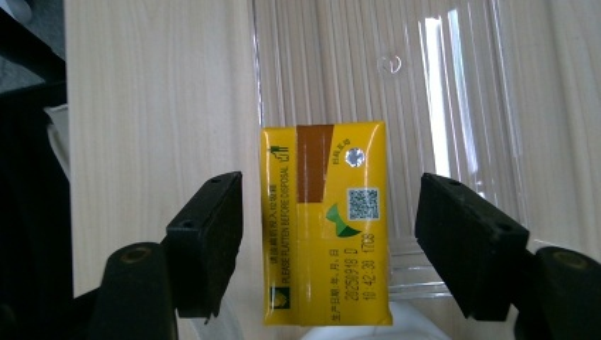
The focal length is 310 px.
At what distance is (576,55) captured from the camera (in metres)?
0.201

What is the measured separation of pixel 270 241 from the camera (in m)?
0.097

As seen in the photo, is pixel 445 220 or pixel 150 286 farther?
pixel 445 220

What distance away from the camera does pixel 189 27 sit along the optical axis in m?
0.225

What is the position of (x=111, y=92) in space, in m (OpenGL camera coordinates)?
(-0.139, 0.057, -0.226)

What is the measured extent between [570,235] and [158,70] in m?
0.300

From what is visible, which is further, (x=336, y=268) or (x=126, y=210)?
(x=126, y=210)

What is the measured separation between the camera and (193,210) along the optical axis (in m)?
0.076

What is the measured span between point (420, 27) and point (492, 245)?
0.617 feet

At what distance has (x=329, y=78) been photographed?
0.213 metres

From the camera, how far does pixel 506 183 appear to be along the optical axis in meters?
0.199

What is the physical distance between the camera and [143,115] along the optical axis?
0.730 feet

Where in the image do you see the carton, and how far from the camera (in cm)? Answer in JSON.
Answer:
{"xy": [326, 218], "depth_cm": 9.6}

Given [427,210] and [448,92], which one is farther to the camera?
[448,92]

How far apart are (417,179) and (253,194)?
0.363 ft

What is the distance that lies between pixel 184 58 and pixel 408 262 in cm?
21.1

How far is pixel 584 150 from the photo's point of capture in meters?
0.197

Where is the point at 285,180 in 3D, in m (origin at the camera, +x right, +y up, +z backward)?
(-0.005, -0.003, -0.098)
